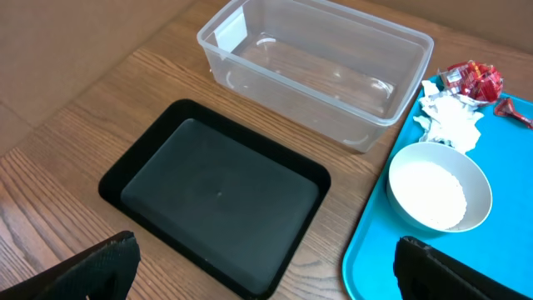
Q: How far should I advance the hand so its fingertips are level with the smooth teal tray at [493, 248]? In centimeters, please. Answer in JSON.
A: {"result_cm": 17.9}
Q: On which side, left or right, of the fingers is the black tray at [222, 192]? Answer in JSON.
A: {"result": "left"}
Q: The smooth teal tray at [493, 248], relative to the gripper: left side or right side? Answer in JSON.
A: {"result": "right"}
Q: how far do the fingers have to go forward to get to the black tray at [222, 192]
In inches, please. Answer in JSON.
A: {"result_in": 10.0}
